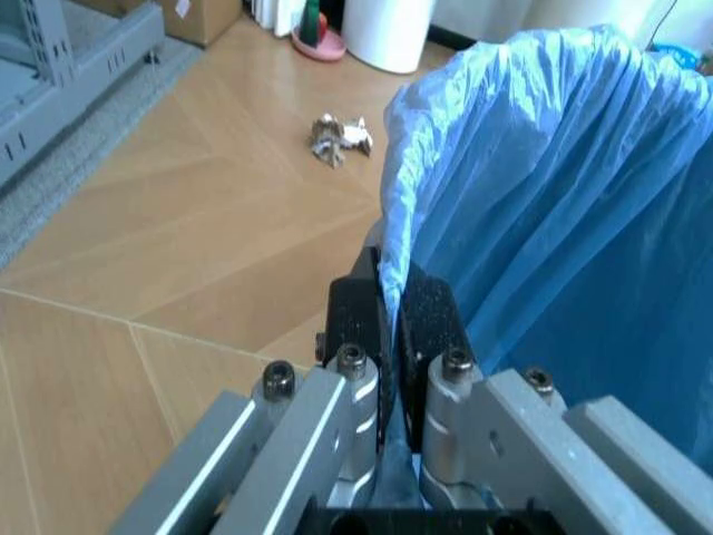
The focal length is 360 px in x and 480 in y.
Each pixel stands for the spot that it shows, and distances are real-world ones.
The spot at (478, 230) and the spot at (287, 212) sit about 611 mm from each other.
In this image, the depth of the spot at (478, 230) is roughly 195 mm.
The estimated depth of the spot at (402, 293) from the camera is 113 mm.
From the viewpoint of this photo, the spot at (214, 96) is 963 mm away.
